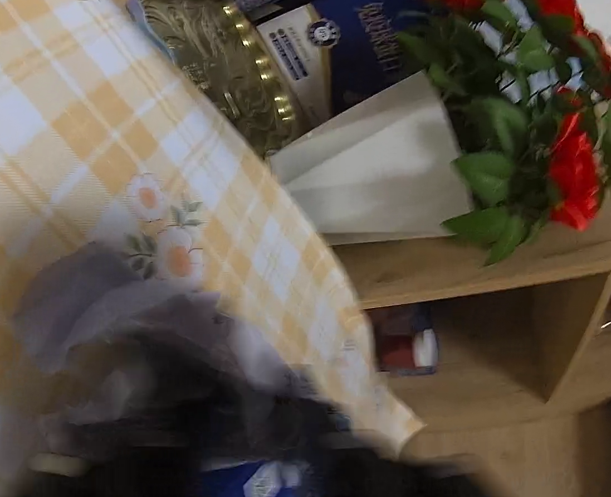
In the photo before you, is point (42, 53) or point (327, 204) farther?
point (327, 204)

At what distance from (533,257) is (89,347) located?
1.289 ft

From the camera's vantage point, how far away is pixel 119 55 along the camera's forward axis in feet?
0.509

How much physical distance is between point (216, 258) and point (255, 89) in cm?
25.5

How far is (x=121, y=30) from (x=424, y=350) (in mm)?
582

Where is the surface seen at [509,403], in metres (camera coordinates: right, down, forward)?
(0.437, 0.297, 0.565)

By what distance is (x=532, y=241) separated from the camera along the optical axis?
325 millimetres

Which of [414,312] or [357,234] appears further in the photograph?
[414,312]

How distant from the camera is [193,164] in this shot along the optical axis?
203 mm

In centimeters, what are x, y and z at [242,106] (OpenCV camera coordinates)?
(-6.2, -15.1, 33.7)

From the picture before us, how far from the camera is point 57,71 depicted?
4.61 inches

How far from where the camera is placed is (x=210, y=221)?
209 mm

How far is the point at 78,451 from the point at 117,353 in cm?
4.5

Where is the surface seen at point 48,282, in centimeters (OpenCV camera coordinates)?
(-9.8, 1.1, 10.4)

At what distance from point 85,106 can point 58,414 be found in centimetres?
14.1

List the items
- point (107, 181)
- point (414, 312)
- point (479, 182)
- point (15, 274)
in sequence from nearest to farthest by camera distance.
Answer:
point (15, 274) → point (107, 181) → point (479, 182) → point (414, 312)

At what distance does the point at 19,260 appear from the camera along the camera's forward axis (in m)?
0.095

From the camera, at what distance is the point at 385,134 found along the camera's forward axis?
0.286m

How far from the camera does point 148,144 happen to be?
0.558 ft

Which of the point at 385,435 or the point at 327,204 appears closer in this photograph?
the point at 327,204

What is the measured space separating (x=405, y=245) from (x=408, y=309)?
17.3cm

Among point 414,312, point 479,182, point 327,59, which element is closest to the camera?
point 479,182

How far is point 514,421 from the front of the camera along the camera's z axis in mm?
587
